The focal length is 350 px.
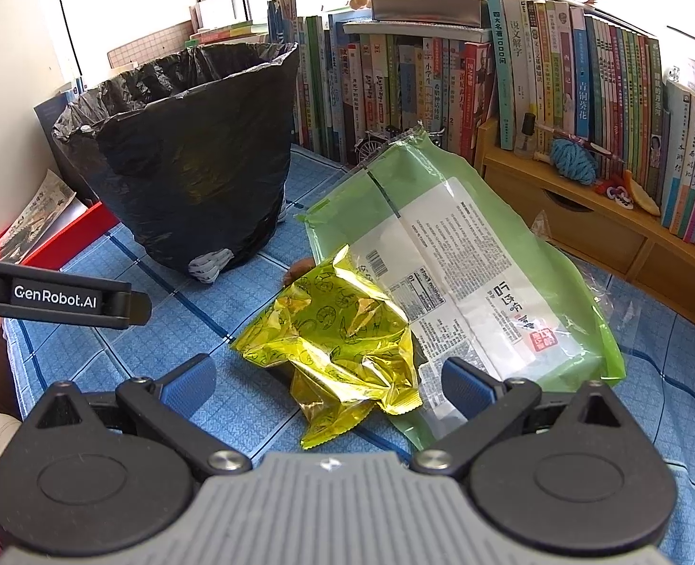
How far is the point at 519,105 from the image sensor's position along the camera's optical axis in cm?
38.7

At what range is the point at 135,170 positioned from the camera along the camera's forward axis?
241 millimetres

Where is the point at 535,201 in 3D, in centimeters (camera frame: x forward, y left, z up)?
(40.6, -24.3, 10.3)

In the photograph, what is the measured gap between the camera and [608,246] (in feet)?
1.19

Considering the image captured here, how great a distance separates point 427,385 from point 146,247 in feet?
1.04

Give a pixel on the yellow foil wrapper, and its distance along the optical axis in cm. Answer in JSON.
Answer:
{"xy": [336, 336], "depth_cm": 30.2}

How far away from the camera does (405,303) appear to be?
320 mm

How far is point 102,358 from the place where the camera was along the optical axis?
0.34 m

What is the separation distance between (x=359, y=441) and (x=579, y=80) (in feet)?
1.53

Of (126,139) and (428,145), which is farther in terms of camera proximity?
(428,145)

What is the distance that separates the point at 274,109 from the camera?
0.30 metres

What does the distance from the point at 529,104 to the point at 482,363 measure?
0.35 m

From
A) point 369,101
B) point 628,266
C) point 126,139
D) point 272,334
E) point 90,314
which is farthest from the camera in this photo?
point 369,101

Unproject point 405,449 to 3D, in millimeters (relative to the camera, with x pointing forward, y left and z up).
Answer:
(263, -48, -134)

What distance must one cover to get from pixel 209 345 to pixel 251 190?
16.7 cm

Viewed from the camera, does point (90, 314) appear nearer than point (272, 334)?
Yes

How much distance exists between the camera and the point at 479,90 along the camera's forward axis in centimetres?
36.9

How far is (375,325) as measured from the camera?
0.962ft
